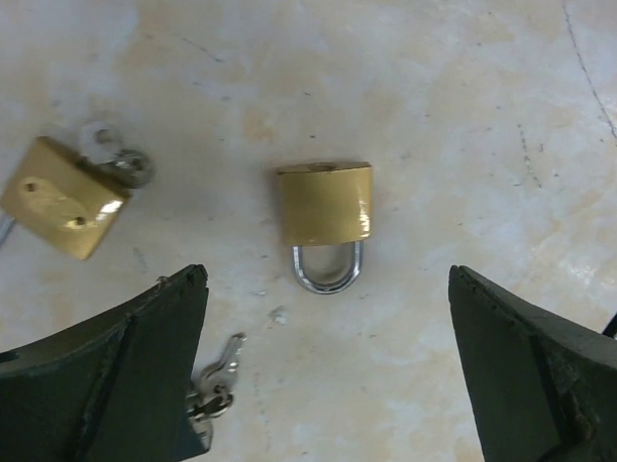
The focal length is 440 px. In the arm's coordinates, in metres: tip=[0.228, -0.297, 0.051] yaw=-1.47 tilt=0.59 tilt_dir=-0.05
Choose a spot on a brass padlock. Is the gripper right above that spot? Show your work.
Brass padlock: pixel (326, 190)
Going straight down, the gripper lands at: (319, 249)
Gap right in the picture ~ 0.002 m
Gap up in the picture ~ 0.024 m
Picture right, in the arm's axes = (cos(yaw), sin(yaw)) = (cos(-1.47), sin(-1.47)) = (0.101, -0.995)
Picture up, in the arm's axes = (-sin(yaw), cos(yaw)) = (0.995, 0.101)
Move = gap right * picture right + gap up * picture up = 0.002 * (0.101, -0.995) + 0.024 * (0.995, 0.101) = (0.024, 0.000) m
Target = tip + move = (0.228, -0.297) + (0.024, 0.000) = (0.252, -0.297) m
Distance to move = sqrt(0.024**2 + 0.000**2) = 0.024 m
Lined up (within 0.02 m)? 0.024 >= 0.02, so no
